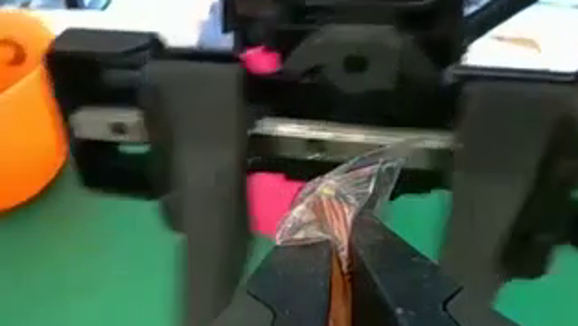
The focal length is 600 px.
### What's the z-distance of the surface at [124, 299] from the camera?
Its depth is about 0.475 m.

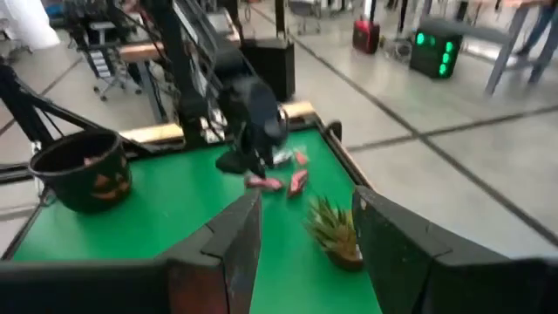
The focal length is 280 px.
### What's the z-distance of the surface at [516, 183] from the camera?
Its depth is about 1.780 m.

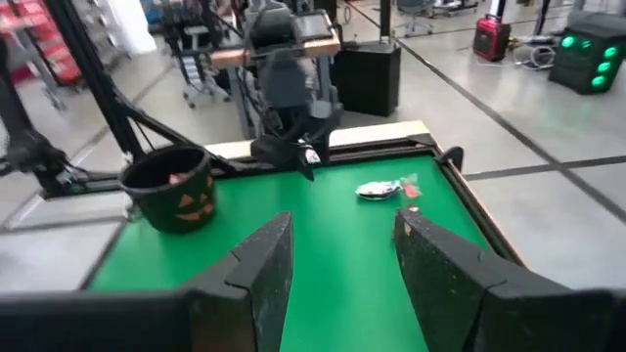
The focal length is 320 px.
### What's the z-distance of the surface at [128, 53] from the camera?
Its depth is about 4.978 m.

